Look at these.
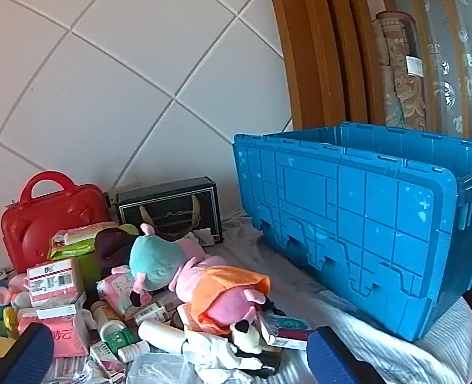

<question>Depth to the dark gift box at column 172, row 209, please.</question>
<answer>819 mm</answer>
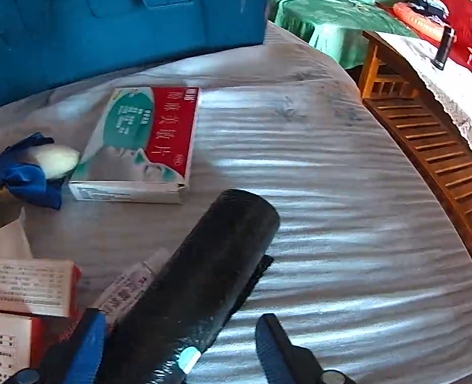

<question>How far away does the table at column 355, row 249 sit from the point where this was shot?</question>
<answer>161 mm</answer>
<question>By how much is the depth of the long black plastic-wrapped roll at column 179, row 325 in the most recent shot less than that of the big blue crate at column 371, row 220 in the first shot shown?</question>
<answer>328 mm</answer>
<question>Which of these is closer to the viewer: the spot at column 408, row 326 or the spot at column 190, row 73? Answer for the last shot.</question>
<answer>the spot at column 408, row 326</answer>
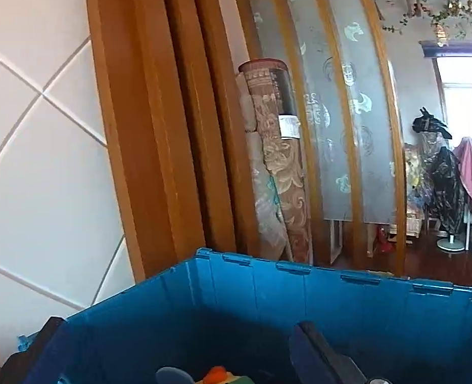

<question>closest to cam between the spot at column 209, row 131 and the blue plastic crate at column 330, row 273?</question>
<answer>the blue plastic crate at column 330, row 273</answer>
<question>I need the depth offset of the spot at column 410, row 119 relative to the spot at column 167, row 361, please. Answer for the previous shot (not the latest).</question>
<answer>1430 mm</answer>
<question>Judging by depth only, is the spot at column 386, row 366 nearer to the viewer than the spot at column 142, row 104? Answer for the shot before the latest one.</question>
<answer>yes</answer>
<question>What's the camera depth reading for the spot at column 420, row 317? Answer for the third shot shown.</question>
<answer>371 mm</answer>
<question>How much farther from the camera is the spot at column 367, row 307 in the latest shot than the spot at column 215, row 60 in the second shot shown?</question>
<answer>151 mm</answer>
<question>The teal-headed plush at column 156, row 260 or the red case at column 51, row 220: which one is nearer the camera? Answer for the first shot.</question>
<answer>the teal-headed plush</answer>
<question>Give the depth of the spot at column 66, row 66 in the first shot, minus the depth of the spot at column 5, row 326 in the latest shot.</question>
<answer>287 mm</answer>
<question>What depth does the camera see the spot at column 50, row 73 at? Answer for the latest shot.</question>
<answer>652 mm</answer>
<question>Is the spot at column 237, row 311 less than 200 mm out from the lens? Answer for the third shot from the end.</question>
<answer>no</answer>
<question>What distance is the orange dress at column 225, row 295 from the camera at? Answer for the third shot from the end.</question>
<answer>450 mm</answer>
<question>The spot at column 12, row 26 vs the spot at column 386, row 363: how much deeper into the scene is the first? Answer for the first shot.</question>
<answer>296 mm</answer>
